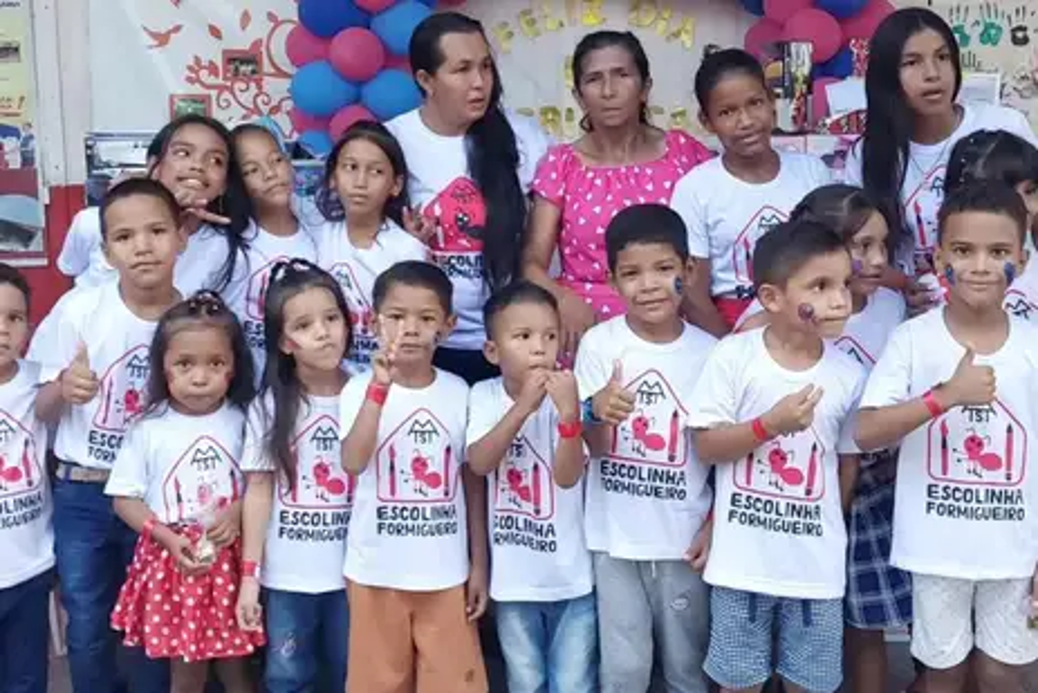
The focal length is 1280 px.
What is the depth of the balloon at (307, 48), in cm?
428.5
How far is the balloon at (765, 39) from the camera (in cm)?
426.6
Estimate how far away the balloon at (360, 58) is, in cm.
410.9
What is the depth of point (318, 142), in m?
4.215
